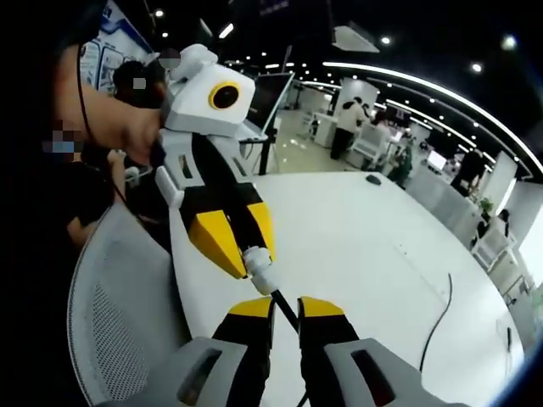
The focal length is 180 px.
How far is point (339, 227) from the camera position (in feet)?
1.657

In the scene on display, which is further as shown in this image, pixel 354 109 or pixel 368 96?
pixel 368 96

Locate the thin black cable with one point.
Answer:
(287, 309)

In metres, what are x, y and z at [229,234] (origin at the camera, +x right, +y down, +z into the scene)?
(-0.034, 0.016, 0.118)

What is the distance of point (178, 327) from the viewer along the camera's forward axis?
0.216m

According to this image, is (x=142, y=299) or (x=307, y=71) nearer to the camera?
(x=142, y=299)

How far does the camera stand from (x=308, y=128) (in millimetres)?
4292

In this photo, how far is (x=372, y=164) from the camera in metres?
2.621

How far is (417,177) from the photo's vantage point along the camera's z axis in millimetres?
878

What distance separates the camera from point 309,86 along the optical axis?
4744mm

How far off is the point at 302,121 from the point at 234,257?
207.15 inches

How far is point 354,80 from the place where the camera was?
4.243 metres

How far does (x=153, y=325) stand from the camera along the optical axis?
18.0 cm

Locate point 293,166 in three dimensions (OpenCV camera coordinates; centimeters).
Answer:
(23.2, -69.8, 278.9)

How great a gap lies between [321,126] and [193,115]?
431.3 cm

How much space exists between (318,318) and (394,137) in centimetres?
369.6

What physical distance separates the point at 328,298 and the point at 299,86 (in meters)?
6.186

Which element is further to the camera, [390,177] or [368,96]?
[368,96]
